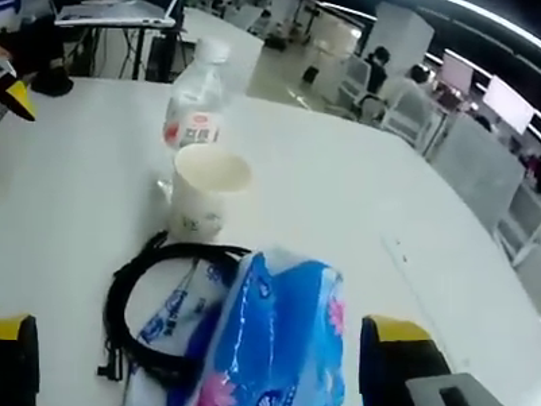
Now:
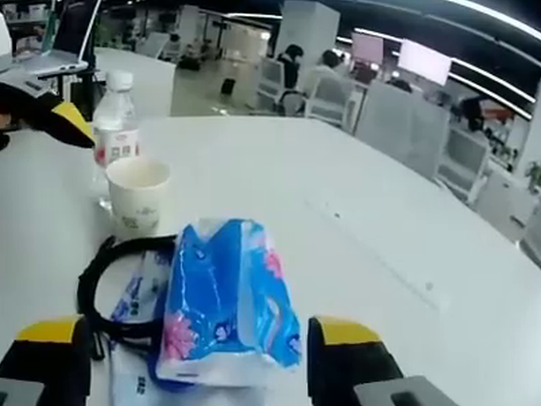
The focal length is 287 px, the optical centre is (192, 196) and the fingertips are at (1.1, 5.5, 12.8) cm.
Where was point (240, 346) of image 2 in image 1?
out of view
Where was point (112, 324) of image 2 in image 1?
[140, 346]
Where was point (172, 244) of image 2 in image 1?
[232, 263]
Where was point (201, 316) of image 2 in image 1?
[250, 382]
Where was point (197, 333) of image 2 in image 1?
[238, 401]
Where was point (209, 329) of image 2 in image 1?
[253, 398]
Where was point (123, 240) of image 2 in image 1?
[176, 241]
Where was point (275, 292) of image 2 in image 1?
[335, 359]
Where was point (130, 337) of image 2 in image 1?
[157, 367]
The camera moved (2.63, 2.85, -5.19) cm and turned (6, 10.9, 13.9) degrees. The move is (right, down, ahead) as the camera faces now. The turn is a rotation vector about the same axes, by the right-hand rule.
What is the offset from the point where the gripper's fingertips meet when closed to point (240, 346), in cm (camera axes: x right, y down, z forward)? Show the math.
Match in image 1: out of view, so can't triangulate
Depth by eye ≈ 15.1 cm
Right of the camera ≈ 2.8 cm
Down from the camera ≈ 8.9 cm
From the fingertips = (right, down, depth) - fingertips = (2.8, 8.9, 15.1) - (1.1, 5.5, 12.8) = (1.7, 3.4, 2.3) cm
Would the fingertips close on that exact spot? no
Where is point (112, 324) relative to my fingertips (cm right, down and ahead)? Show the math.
Match in image 1: (140, 346)
Lens distortion: significant, but it mostly cancels in the depth
With the camera's turn undone = (140, 346) rotated by (-6, -10.9, -13.9) degrees = (123, 411)
Parallax in y = 411 - 324 = 87 px
Pixels from centre = 411 - 196 = 215 px
Depth = (focal length × move down - pixels from centre × move ahead) / parallax = (287 × 2.85 - 215 × (-5.19)) / 87 = (817.95 - (-1115.85)) / 87 = 1933.8 / 87 = 22.2 cm
Right of the camera ≈ -6.9 cm
Down from the camera ≈ 11.1 cm
From the fingertips = (right, down, depth) - fingertips = (-6.9, 11.1, 22.2) - (1.1, 5.5, 12.8) = (-8.0, 5.6, 9.4) cm
Would the fingertips close on that exact spot? no
